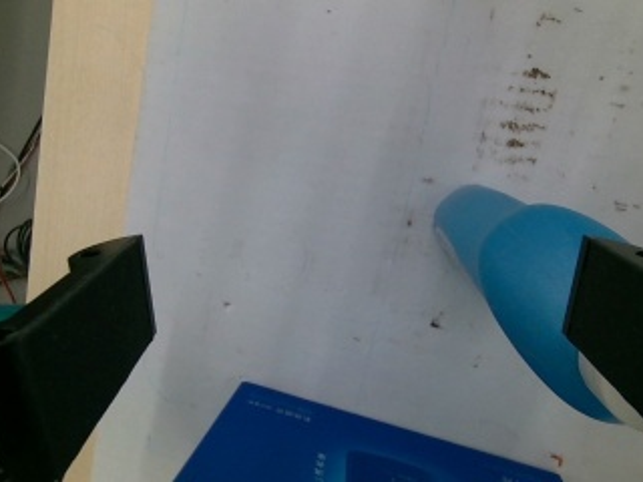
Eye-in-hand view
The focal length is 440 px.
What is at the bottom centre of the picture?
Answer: It is a flat, dark blue box or packet with small pale printing on it.
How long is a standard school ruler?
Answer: A standard school ruler is about 30 centimetres long.
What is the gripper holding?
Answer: Nothing, it looks empty.
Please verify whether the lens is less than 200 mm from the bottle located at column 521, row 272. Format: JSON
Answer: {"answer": true}
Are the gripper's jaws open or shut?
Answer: The jaws are wide open.
